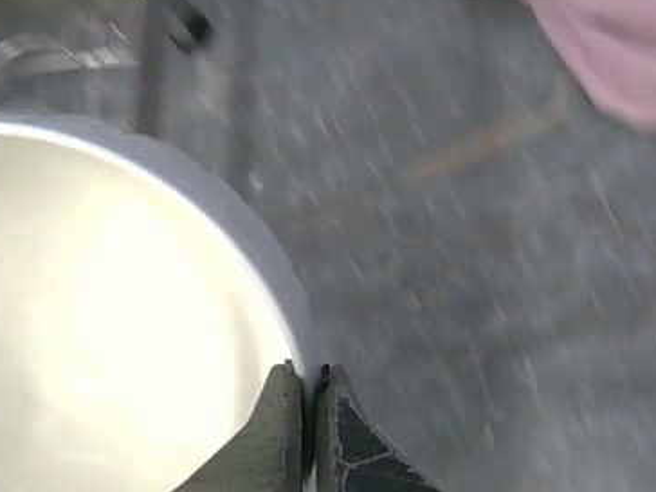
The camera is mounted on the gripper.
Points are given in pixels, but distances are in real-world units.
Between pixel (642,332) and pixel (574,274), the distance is 3.9 cm.
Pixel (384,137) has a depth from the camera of 36.7 cm.
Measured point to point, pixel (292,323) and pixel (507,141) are 24.9 cm apart.
